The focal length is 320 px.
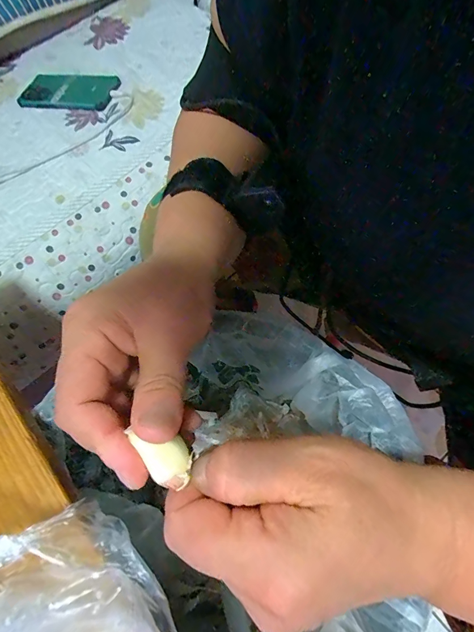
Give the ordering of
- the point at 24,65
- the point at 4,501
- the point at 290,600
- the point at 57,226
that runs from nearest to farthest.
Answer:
the point at 290,600, the point at 4,501, the point at 57,226, the point at 24,65

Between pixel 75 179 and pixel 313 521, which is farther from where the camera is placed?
pixel 75 179

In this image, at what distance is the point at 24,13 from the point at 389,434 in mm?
811

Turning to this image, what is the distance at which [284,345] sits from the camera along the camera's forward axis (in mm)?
224

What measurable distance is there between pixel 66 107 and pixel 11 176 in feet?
0.489

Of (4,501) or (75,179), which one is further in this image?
(75,179)

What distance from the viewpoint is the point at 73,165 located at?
17.61 inches

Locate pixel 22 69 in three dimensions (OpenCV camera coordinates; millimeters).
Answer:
(-384, -441, 582)

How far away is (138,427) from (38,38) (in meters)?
0.764

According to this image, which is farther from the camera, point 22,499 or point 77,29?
point 77,29

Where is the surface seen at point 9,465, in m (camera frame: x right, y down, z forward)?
(-0.130, 0.085, 0.185)

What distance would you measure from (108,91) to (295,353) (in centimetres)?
53.0

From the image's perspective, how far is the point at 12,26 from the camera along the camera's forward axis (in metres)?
0.544

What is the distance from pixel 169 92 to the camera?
49.4 cm

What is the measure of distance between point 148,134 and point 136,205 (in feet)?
0.366

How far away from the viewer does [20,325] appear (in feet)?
1.364

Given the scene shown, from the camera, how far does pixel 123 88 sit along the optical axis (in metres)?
0.508

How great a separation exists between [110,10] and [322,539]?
0.862 m

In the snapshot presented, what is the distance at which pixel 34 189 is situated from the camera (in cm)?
43.8

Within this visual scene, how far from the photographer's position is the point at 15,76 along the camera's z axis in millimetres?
557

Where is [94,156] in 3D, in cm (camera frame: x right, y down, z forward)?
(-20.0, -22.3, 45.6)

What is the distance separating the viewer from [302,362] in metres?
0.220

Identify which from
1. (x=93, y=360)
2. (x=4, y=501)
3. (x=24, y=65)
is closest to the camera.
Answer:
(x=93, y=360)
